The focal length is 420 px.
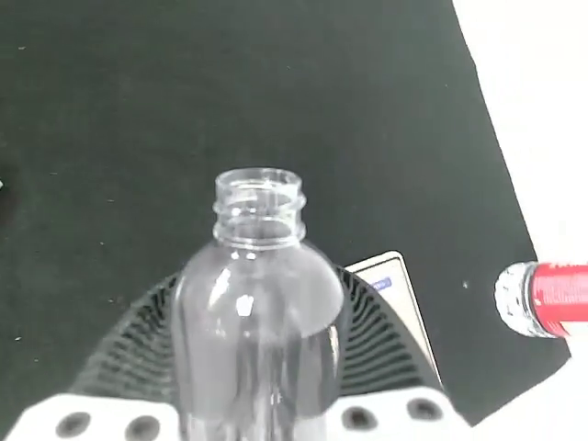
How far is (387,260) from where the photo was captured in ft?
1.041

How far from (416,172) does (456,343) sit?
0.462 ft

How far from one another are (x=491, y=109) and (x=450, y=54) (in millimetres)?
76

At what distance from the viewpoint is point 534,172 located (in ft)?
1.334

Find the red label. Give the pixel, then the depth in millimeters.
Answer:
[562,299], 340 millimeters

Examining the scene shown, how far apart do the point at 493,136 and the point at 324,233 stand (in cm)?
20.6

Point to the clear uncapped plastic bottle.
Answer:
[258, 240]

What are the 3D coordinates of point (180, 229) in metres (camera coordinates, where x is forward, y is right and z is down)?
(0.257, -0.067, 0.008)

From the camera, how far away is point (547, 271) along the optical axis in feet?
1.178

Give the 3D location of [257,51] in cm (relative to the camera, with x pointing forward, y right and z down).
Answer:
(30.9, -2.3, -12.2)

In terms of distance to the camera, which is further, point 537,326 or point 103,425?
point 537,326

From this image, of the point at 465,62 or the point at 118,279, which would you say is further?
the point at 465,62

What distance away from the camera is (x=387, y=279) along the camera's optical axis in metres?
0.311

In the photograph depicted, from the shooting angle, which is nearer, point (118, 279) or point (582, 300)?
point (118, 279)

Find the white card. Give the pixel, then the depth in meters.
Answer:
[400,296], 0.312 meters

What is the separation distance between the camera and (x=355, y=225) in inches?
12.34

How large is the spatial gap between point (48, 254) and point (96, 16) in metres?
0.155

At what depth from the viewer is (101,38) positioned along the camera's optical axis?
0.267 metres

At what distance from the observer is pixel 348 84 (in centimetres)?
33.7

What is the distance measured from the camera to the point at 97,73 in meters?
0.261

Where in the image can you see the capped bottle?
(515,299)
